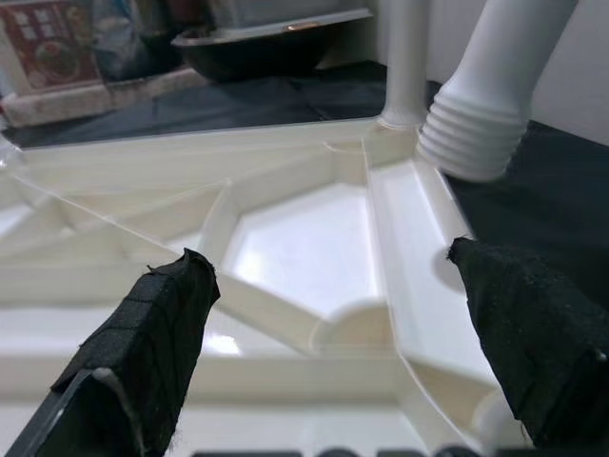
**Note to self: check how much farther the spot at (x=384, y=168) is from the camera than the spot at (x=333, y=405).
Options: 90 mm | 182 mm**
182 mm

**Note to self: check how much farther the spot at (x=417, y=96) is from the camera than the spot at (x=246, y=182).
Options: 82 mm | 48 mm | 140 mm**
48 mm

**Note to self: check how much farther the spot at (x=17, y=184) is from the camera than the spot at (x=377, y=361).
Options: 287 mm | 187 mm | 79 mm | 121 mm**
187 mm

